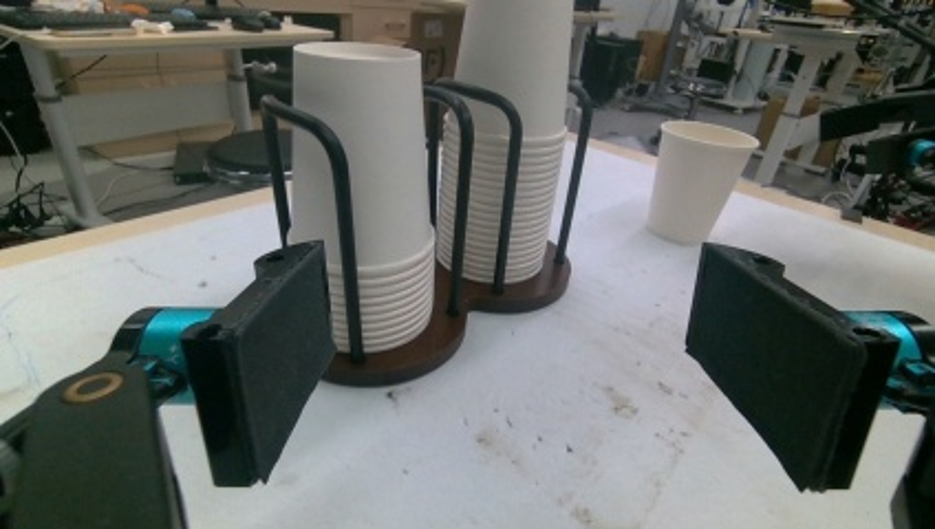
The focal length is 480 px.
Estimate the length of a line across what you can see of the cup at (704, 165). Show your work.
Real size ≈ 10.8 cm
Edges: (692, 243), (711, 123)
Size in the image = √((711 - 692)² + (243 - 123)²) = 121 px
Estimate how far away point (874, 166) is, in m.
0.313
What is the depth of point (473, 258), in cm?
30.3
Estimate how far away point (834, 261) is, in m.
0.419
